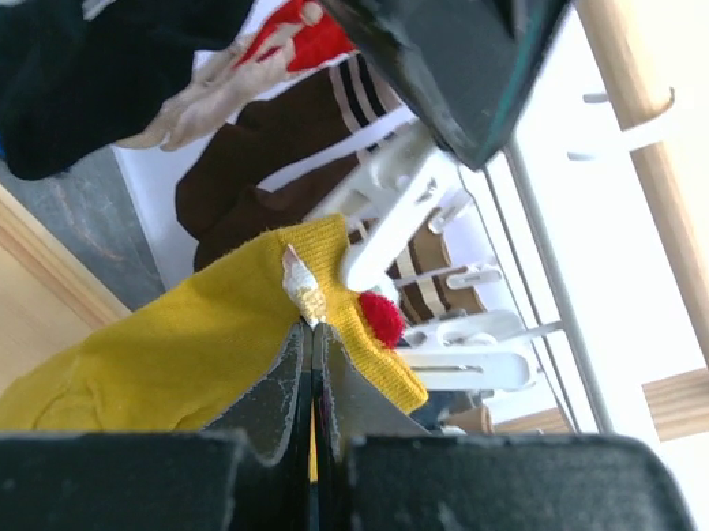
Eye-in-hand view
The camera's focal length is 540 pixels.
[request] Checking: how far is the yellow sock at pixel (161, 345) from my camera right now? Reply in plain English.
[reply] Roughly 0.161 metres from the viewpoint.
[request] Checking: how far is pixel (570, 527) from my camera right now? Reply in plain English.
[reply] I'd estimate 0.031 metres.
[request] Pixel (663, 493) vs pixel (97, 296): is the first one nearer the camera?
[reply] Yes
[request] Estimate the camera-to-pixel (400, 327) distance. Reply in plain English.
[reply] Maybe 0.158 metres.
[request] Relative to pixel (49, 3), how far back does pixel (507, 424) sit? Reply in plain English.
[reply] By about 0.317 metres.
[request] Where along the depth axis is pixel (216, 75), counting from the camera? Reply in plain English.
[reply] Depth: 0.343 metres.
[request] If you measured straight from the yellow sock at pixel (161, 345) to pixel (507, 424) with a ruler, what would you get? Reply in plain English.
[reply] It's about 0.420 metres.
